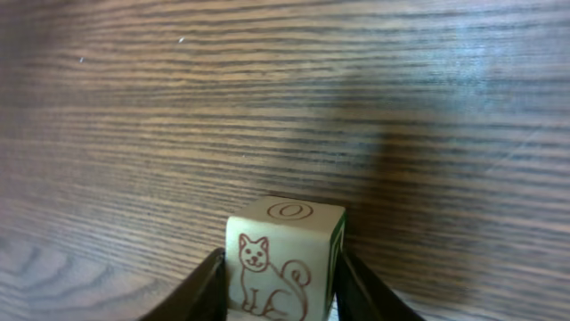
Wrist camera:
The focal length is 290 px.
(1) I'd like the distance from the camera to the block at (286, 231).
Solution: Around 7.8 centimetres.
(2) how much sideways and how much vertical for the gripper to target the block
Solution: That's 0.1 centimetres to the right and 2.1 centimetres up.
